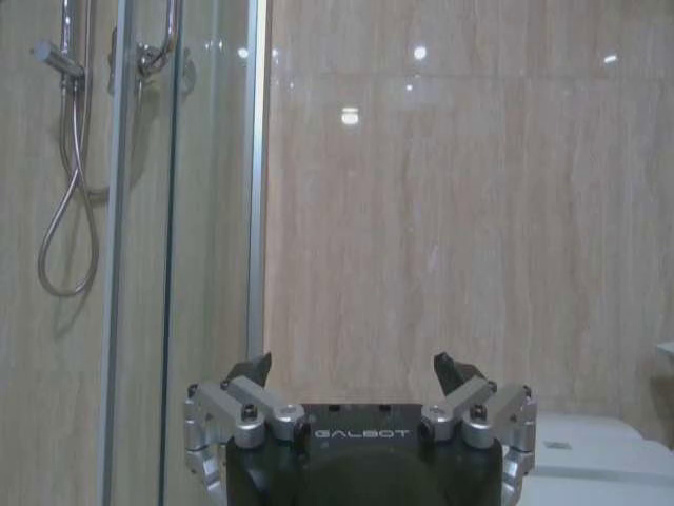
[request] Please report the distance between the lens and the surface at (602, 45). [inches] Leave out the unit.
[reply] 31.9
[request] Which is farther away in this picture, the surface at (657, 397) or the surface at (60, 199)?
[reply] surface at (60, 199)
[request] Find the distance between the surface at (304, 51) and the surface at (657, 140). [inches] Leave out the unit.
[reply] 33.4
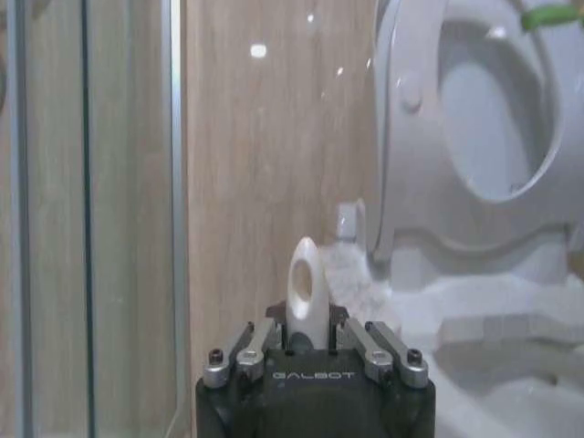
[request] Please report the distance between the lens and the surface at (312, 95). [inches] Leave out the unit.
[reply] 29.7
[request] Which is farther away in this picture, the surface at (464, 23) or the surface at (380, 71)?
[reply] surface at (464, 23)
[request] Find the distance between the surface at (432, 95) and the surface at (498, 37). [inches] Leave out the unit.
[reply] 8.7
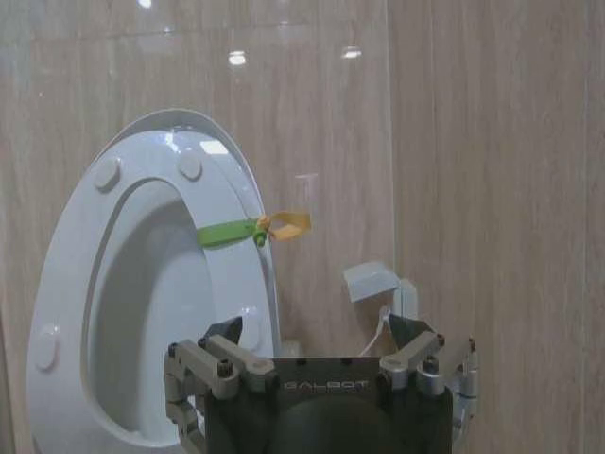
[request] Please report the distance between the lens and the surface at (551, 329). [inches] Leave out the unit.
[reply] 13.5
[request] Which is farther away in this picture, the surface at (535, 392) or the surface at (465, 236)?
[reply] surface at (465, 236)
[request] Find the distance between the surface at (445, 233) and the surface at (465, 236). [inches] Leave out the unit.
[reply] 2.3
